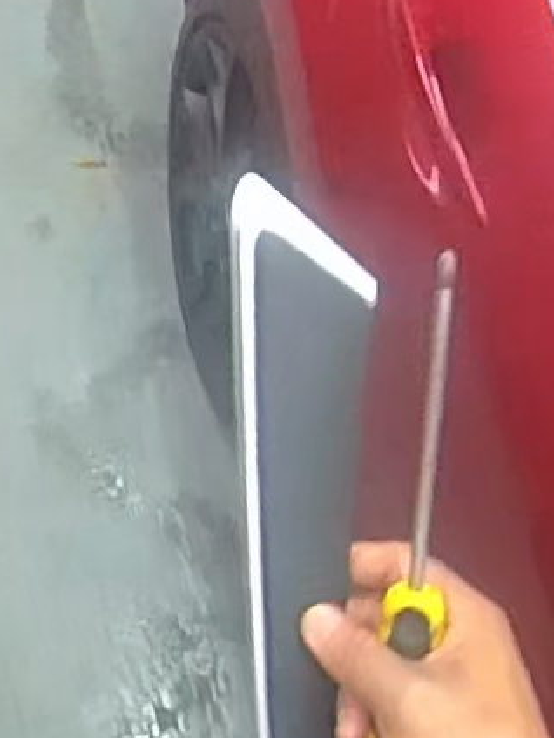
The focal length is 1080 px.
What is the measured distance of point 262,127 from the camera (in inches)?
50.64

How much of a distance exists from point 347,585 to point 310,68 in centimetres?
66.6

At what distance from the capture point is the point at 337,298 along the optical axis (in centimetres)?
45.4

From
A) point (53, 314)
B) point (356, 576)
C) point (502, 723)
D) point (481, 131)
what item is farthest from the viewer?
point (53, 314)

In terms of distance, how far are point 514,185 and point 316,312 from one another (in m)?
0.38

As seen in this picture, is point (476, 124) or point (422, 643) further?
point (476, 124)

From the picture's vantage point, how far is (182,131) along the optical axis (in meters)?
1.61

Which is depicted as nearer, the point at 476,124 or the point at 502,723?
the point at 502,723

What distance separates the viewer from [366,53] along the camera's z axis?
93.5 cm

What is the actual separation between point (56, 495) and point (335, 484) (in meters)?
1.21

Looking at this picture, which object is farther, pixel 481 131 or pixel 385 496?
pixel 385 496

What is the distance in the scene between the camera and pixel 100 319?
1.84m

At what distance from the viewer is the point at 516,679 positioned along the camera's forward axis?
0.44 m

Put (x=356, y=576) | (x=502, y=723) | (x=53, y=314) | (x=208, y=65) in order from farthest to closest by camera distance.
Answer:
(x=53, y=314) > (x=208, y=65) > (x=356, y=576) > (x=502, y=723)

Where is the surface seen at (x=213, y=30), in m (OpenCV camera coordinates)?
(-0.081, -0.436, 1.407)

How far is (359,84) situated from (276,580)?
59.2 cm

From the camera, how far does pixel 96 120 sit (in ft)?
6.57

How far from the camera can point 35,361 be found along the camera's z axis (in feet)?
5.73

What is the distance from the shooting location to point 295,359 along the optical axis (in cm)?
46.0

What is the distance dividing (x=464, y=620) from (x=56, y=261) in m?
1.50

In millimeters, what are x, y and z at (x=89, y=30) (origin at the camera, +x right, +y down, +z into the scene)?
(-369, -671, 2175)

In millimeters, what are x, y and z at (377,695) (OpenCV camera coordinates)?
(41, 132, 433)

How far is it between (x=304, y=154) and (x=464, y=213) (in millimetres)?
272
